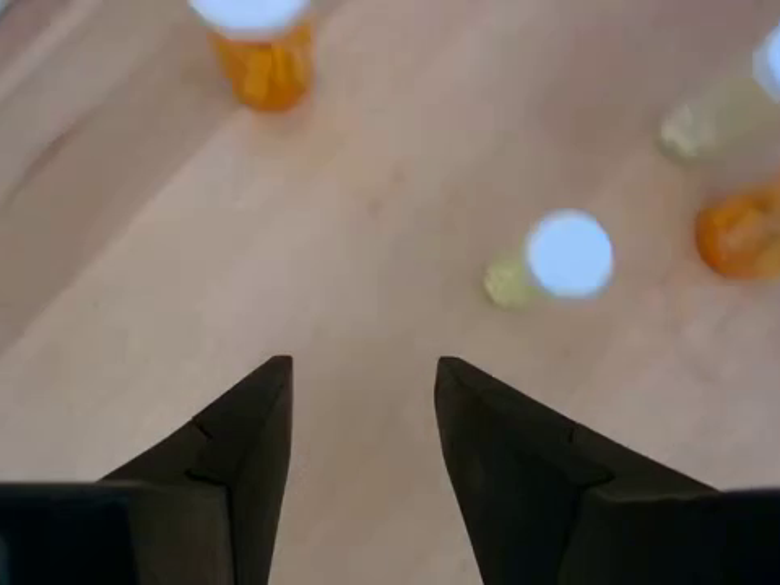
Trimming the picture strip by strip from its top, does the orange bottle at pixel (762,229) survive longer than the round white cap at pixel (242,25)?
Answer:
Yes
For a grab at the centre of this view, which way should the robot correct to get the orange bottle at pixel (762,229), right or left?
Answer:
Right
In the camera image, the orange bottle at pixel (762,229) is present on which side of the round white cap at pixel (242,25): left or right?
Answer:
Right
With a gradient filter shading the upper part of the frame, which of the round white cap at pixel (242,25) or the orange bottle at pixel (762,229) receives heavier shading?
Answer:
The round white cap
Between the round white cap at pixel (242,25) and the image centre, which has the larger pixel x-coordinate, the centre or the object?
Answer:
The centre
